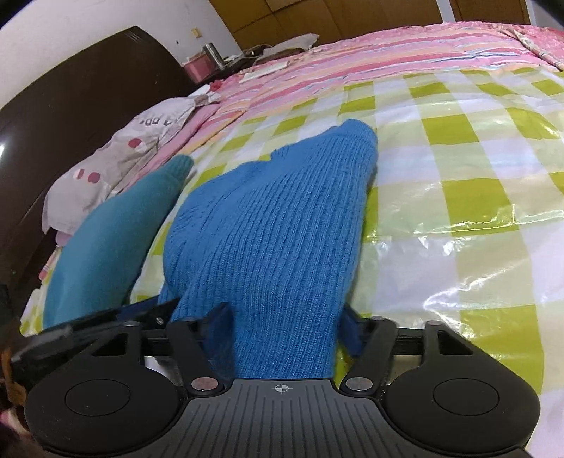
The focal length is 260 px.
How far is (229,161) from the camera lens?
0.394 meters

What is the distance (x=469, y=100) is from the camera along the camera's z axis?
0.745ft

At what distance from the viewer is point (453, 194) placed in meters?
0.173

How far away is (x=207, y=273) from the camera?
0.137 meters

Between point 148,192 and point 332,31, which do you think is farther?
point 332,31

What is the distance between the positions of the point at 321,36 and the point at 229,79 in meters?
1.081

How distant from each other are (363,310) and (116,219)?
32.6cm

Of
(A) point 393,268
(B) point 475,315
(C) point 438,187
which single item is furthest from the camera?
(C) point 438,187

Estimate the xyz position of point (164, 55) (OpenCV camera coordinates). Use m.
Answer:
(-0.634, -1.014, 1.037)

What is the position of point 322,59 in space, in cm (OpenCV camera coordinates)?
(12.8, -58.9, 68.2)

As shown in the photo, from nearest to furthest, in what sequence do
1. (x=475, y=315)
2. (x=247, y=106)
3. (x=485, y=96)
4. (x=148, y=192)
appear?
(x=475, y=315), (x=485, y=96), (x=148, y=192), (x=247, y=106)

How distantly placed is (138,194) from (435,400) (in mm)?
394

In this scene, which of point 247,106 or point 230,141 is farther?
point 247,106

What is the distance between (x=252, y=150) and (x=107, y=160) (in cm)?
45.2

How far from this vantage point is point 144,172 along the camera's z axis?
1.986 ft

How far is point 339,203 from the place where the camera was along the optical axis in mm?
155

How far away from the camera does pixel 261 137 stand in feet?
1.356

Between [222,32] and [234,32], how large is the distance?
12.5cm

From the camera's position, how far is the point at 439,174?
0.191m

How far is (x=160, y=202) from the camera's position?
0.350m

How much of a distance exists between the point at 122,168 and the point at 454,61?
795 mm

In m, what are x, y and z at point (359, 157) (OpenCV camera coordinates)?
(0.058, -0.066, 0.187)

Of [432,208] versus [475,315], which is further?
[432,208]
